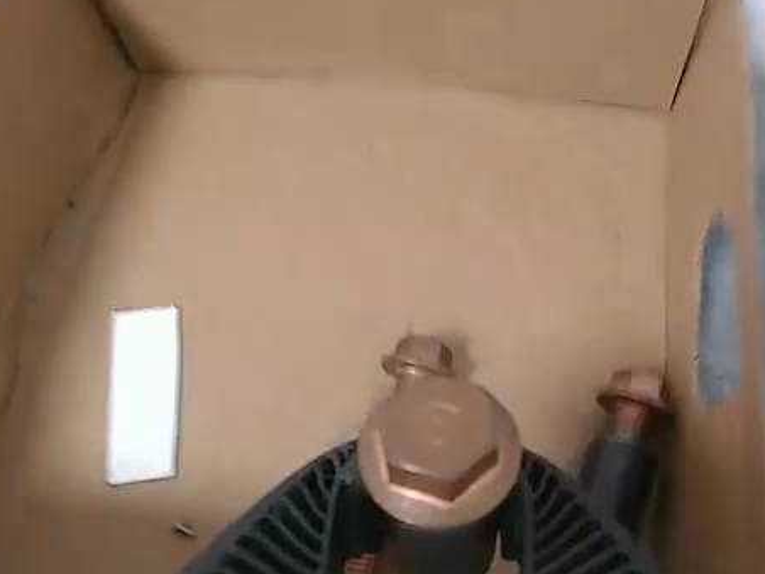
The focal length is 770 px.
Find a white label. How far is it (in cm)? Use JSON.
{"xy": [141, 393], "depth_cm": 22.1}
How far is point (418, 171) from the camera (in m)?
0.26
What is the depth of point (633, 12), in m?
0.24
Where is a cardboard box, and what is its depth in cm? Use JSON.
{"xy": [352, 29], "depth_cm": 25.1}
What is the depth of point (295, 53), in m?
0.26
